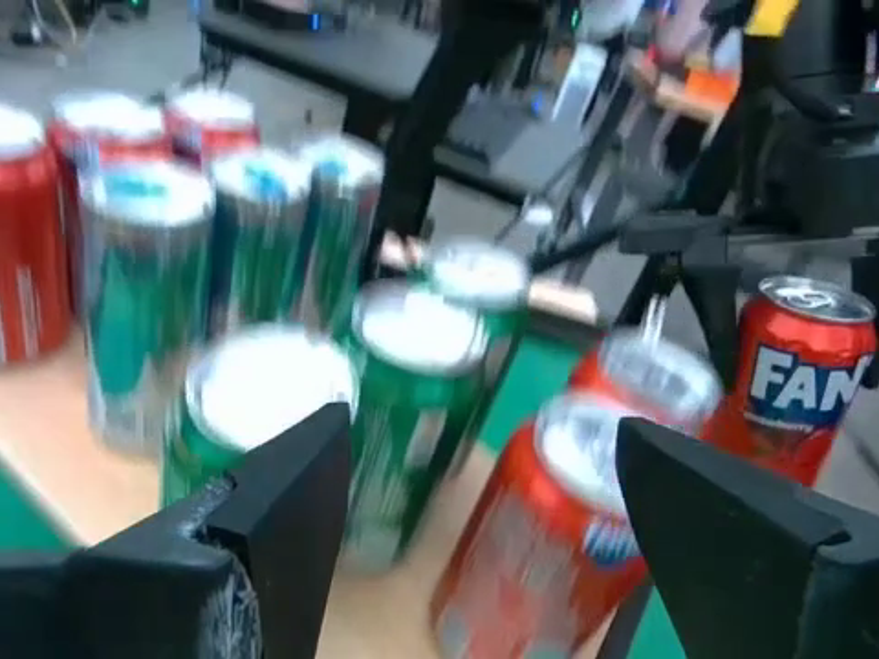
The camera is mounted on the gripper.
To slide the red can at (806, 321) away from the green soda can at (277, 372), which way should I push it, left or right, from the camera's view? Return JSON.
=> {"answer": "right"}
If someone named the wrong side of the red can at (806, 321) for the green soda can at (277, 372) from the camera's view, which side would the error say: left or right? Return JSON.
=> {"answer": "right"}
